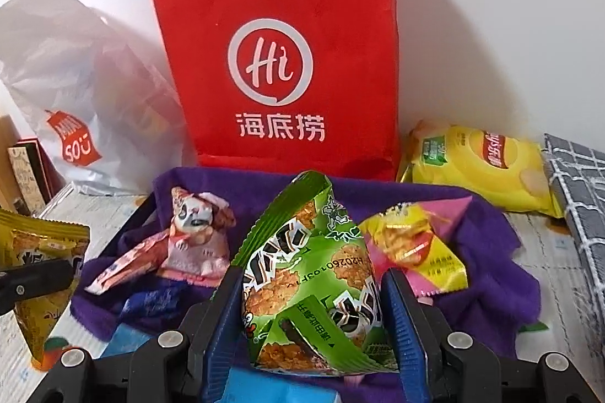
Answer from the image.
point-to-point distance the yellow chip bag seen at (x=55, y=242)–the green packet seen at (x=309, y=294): 0.159m
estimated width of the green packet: 0.042m
